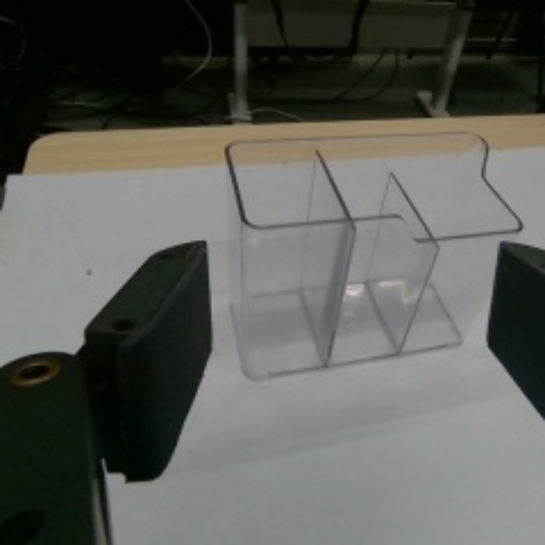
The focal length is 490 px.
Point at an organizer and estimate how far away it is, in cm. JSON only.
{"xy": [375, 221], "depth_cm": 19.1}
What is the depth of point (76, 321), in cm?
26.5
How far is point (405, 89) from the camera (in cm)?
197.8
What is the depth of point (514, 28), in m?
2.17
